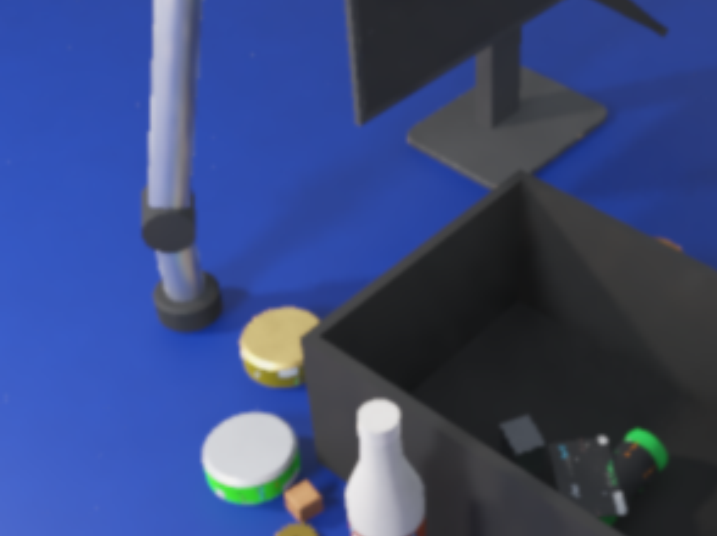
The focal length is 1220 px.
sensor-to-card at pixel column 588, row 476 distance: 107 cm.
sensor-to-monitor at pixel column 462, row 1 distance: 133 cm.
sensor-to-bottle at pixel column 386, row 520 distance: 94 cm.
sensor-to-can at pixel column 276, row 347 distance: 123 cm.
